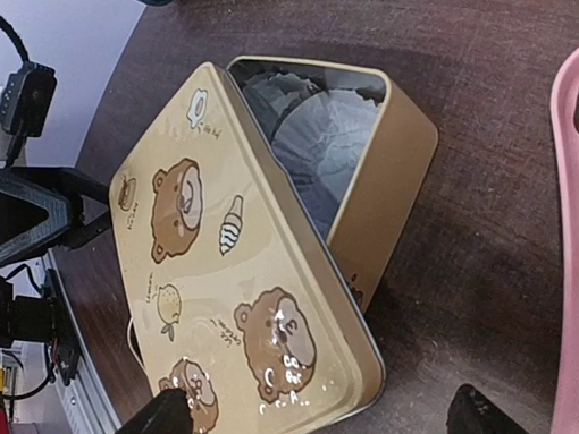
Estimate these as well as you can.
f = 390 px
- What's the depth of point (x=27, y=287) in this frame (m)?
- 0.589m
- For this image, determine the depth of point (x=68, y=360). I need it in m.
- 0.402m
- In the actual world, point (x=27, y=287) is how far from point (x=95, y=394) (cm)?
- 35.6cm
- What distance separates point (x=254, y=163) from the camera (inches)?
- 6.0in
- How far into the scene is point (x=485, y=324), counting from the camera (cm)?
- 13.9cm
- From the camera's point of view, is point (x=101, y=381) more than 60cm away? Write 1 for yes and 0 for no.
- 0
